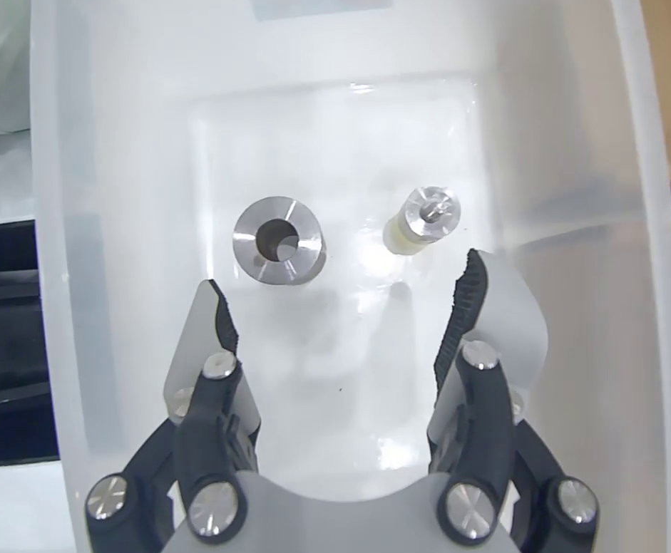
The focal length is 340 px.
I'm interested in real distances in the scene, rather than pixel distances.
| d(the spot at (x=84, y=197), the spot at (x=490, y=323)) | 14 centimeters |
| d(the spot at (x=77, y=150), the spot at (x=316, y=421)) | 17 centimeters |
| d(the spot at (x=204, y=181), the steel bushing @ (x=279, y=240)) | 8 centimeters |
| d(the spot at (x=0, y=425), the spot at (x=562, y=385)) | 68 centimeters |
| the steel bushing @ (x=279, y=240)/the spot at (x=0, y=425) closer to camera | the steel bushing @ (x=279, y=240) |
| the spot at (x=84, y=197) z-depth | 12 centimeters |
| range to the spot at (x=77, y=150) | 12 centimeters |
